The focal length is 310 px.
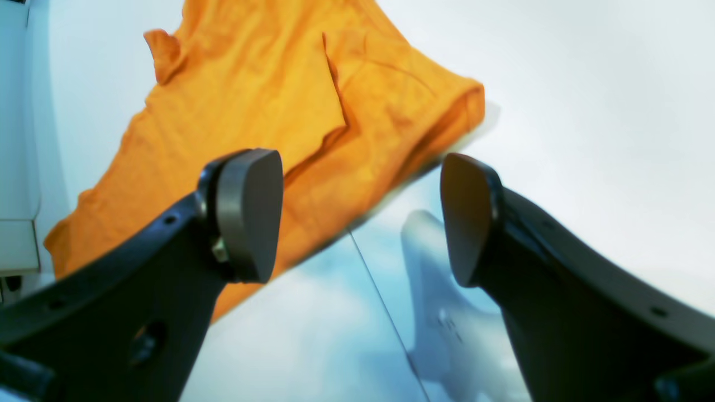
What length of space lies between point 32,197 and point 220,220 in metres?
0.74

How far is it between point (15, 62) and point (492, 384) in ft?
3.12

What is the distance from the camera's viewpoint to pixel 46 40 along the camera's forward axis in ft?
1.85

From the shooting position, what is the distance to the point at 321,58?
0.734 feet

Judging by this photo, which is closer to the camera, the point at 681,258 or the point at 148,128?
the point at 681,258

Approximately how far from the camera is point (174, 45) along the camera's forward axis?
1.074 feet

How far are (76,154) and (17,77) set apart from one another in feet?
1.05

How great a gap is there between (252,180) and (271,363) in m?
0.23

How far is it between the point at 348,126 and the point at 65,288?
0.598 ft

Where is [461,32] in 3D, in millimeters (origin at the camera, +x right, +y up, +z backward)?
(63, 104, -187)

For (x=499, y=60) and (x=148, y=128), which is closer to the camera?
(x=499, y=60)

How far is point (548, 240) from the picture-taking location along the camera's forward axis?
2.57 inches

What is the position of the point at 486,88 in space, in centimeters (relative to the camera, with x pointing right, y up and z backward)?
(7.5, 6.6, -17.9)

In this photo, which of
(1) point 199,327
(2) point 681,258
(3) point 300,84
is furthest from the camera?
(3) point 300,84

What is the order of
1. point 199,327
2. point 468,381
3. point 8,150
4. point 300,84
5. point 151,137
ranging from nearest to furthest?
1. point 199,327
2. point 468,381
3. point 300,84
4. point 151,137
5. point 8,150

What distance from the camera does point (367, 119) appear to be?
20.9 centimetres

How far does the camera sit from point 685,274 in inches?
5.27

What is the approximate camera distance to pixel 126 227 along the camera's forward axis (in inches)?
15.08

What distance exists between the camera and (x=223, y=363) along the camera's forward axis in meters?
0.28

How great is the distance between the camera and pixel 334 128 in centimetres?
20.7

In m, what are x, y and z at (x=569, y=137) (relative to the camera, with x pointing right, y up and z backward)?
(0.109, 0.033, -0.158)

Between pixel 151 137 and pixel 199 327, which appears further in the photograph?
pixel 151 137

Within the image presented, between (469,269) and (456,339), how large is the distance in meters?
0.12
